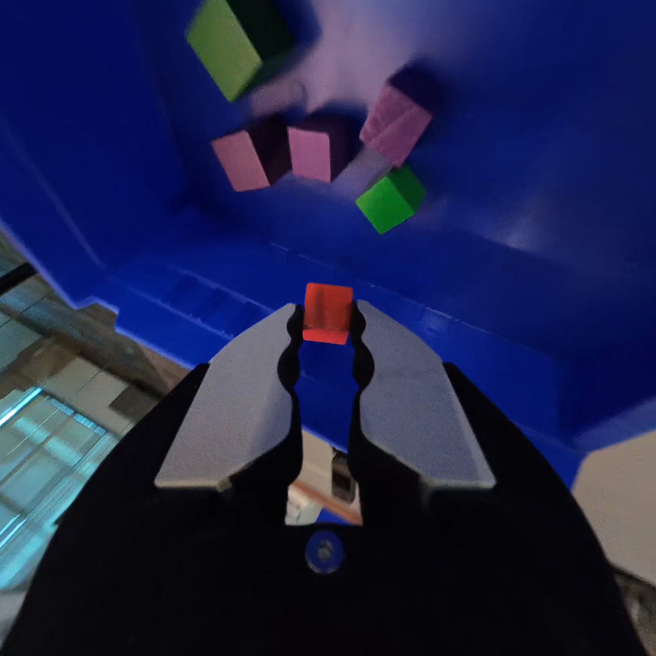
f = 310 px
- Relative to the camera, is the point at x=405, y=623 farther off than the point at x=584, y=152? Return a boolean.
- False
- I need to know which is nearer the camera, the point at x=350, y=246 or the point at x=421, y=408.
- The point at x=421, y=408
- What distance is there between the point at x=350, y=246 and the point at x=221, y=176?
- 0.092m
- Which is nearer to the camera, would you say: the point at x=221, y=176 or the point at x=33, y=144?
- The point at x=33, y=144
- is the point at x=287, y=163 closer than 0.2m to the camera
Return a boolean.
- True
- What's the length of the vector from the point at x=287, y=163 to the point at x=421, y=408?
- 0.139m
